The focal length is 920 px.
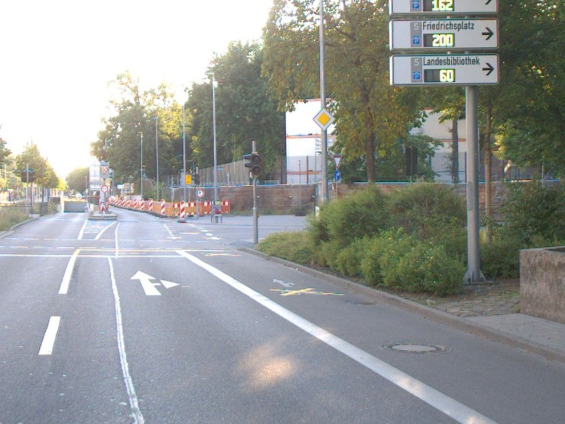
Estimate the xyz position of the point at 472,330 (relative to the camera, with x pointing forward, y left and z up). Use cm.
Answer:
(1150, -233, -137)

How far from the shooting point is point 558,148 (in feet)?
107

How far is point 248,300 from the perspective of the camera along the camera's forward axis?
1454cm

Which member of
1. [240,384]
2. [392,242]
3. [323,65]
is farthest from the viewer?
[323,65]

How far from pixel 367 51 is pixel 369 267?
45.5 feet

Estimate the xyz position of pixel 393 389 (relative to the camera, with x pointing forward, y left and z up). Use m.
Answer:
(7.66, -0.91, -1.38)

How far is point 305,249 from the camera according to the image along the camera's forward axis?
22661 mm

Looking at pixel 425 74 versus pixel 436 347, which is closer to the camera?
pixel 436 347

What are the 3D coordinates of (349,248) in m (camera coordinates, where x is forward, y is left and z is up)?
(18.02, -1.28, -0.68)

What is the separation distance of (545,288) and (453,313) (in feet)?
4.37

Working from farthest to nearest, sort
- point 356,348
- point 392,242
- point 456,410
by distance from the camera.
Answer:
point 392,242, point 356,348, point 456,410

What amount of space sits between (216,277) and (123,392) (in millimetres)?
11234

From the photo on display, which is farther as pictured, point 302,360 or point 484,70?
point 484,70

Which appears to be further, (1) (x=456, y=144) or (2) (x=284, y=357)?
(1) (x=456, y=144)

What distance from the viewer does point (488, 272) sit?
16947 millimetres

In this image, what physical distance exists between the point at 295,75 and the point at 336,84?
3.98ft

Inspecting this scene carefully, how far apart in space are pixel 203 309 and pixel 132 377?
17.4ft

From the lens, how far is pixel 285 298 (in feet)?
48.8

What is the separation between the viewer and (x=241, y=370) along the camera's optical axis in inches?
331

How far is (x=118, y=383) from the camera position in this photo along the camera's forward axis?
7.67 meters

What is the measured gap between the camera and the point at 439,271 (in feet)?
46.8

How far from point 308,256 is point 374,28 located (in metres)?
7.26

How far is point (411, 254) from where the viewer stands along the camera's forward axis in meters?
14.9
